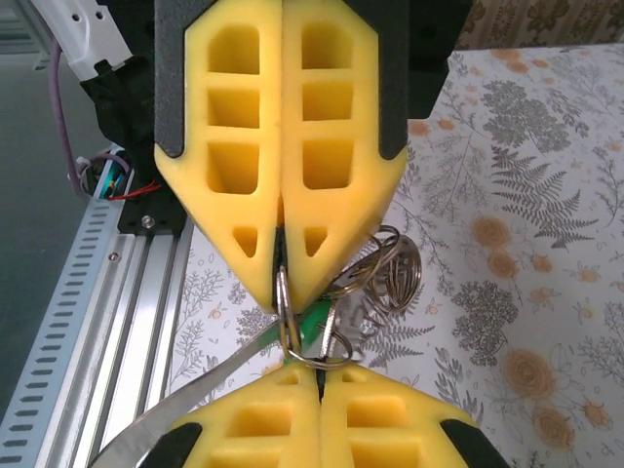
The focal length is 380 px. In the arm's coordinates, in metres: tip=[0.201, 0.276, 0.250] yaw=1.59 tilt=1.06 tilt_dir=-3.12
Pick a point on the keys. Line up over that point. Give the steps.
Keys: at (314, 322)
Spot straight below the gripper: (318, 465)
Offset right in the picture ~ -0.001 m
Offset up in the picture ~ 0.012 m
Picture right, in the arm's axes = (cos(yaw), sin(yaw)) = (cos(1.59), sin(1.59)) = (-0.019, 1.000)
Picture up, in the arm's axes = (-sin(yaw), cos(yaw)) = (-1.000, -0.019)
Move = offset right * picture right + offset up * picture up = -0.001 * (-0.019, 1.000) + 0.012 * (-1.000, -0.019) = (-0.012, -0.001) m
Target = tip + move = (0.201, 0.276) + (-0.012, -0.001) = (0.189, 0.275) m
Length of the move = sqrt((-0.012)**2 + (-0.001)**2) = 0.012 m
Lined up before moving (within 0.02 m)? 0.012 < 0.02, so yes
